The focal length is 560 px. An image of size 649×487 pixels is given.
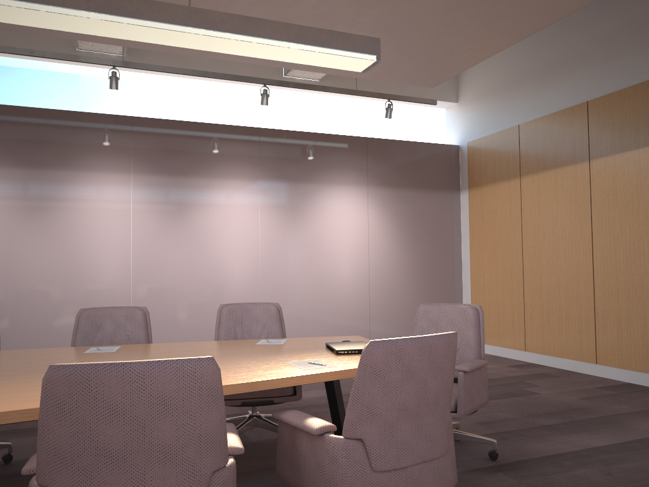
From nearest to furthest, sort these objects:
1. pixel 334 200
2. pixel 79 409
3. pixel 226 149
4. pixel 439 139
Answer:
pixel 79 409
pixel 226 149
pixel 334 200
pixel 439 139

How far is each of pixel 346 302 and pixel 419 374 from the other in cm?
556

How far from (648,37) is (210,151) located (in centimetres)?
493

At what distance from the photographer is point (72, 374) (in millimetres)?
1528

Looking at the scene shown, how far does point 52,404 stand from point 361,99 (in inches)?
286

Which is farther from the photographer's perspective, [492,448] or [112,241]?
[112,241]

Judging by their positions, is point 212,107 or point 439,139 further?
point 439,139

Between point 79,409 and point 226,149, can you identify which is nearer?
point 79,409

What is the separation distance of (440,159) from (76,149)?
16.2 ft

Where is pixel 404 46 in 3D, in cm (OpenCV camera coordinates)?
(69, -168, 481)

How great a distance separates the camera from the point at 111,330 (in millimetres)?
3909

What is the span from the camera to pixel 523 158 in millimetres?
7194

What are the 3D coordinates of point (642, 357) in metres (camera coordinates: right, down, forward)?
(3.19, 1.14, 5.62)

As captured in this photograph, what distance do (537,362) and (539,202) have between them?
1.97 m

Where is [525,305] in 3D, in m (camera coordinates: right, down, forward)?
(2.56, 0.78, 7.14)

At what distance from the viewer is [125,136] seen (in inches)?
260

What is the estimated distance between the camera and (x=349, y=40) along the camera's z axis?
3.19 meters

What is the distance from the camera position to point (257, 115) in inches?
299

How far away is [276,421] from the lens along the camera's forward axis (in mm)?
4009

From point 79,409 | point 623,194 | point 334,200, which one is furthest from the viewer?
point 334,200

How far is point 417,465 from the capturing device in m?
2.08

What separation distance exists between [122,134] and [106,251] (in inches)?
54.3

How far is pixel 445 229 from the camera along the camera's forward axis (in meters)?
8.29
